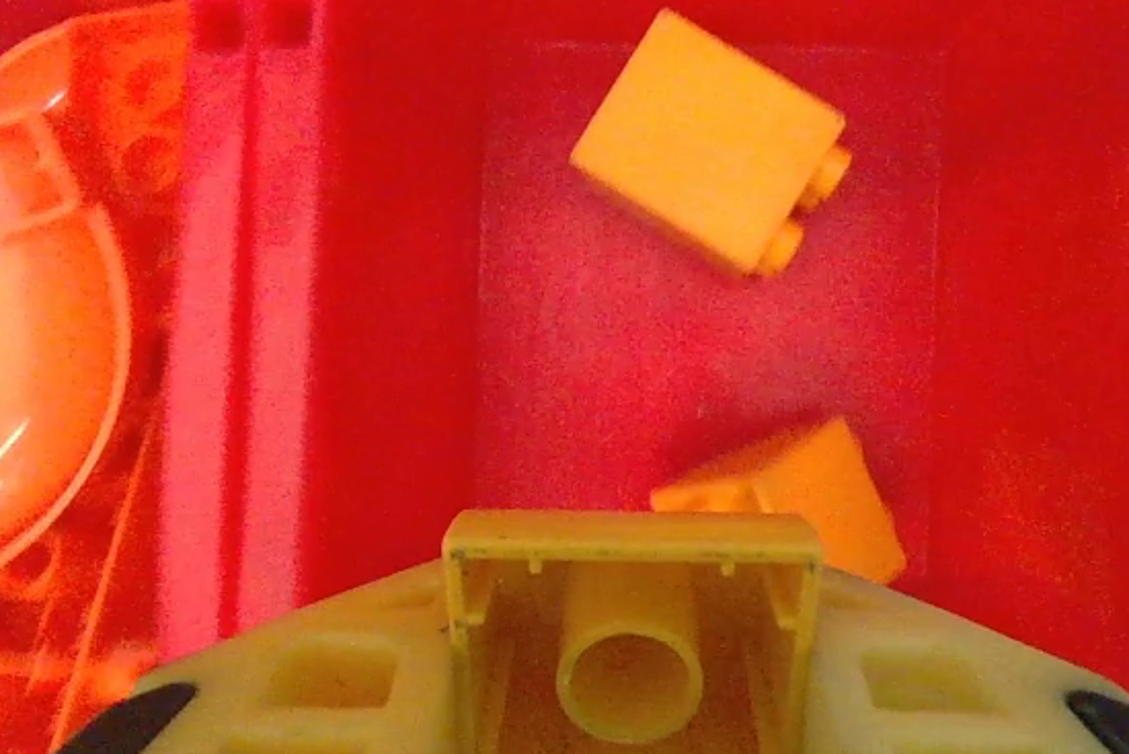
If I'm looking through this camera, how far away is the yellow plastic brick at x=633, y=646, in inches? 3.0
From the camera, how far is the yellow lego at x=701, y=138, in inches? 5.6
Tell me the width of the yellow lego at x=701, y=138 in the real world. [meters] 0.032
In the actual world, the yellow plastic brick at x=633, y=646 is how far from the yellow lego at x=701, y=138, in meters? 0.091
